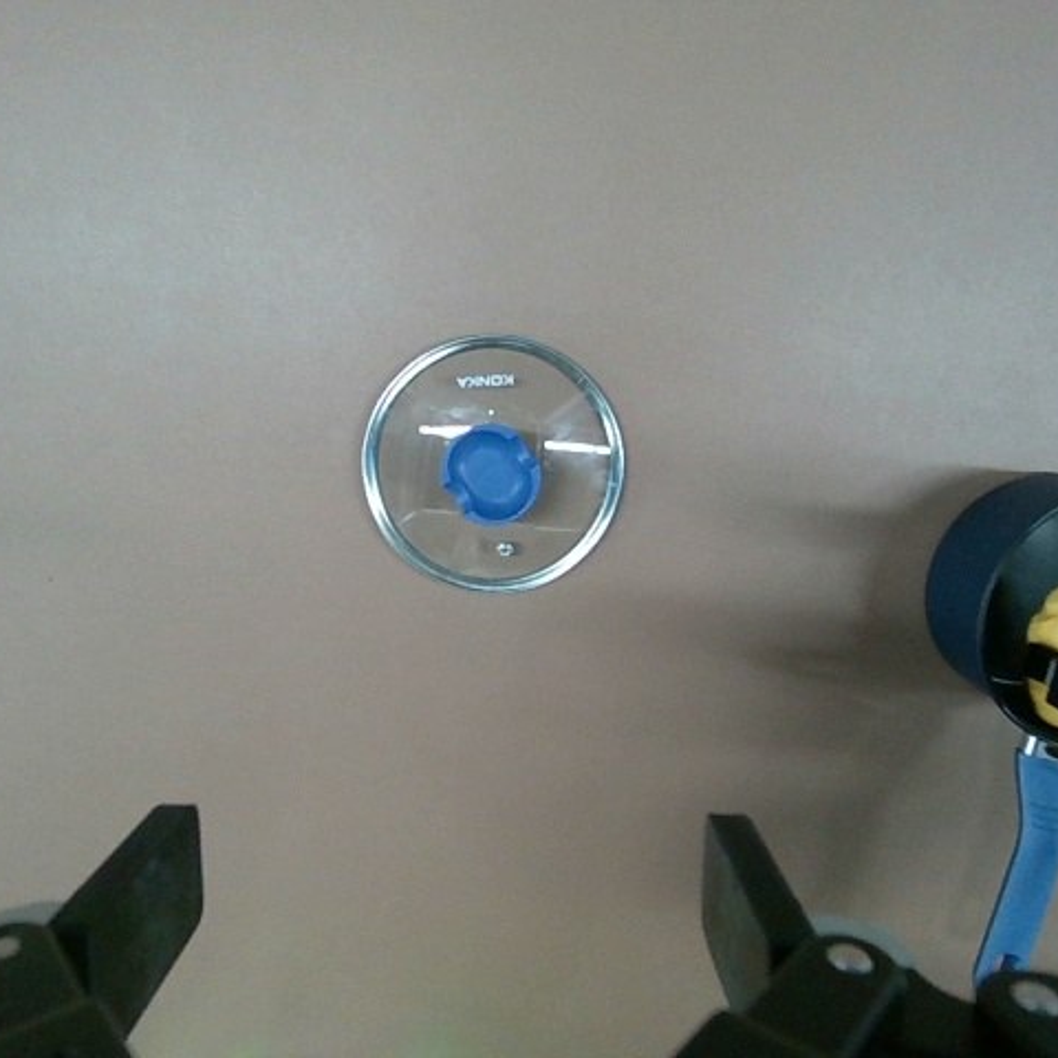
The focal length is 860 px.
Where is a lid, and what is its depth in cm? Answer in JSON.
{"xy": [494, 466], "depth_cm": 52.3}
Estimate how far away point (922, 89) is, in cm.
53.0
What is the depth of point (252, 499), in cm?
58.5
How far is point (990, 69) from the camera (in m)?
0.528
